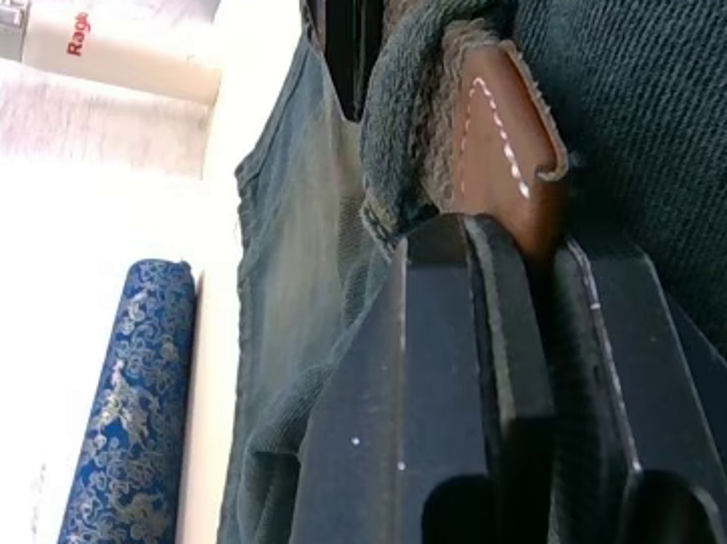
(1) Which one is closer to the lens, the spot at pixel 607,396 or the spot at pixel 201,458, in this image?
Solution: I'd say the spot at pixel 607,396.
(2) Which one is closer to the lens, the spot at pixel 725,21 or the spot at pixel 111,39, in this image?
Solution: I'd say the spot at pixel 725,21.
(3) I'd like the distance from the camera to the spot at pixel 725,418. Use cm. No need to be exact.
Solution: About 6 centimeters.
(4) how far apart the spot at pixel 725,21 and the spot at pixel 651,290
Use cm. No need to be exact.
Solution: ~3 centimeters
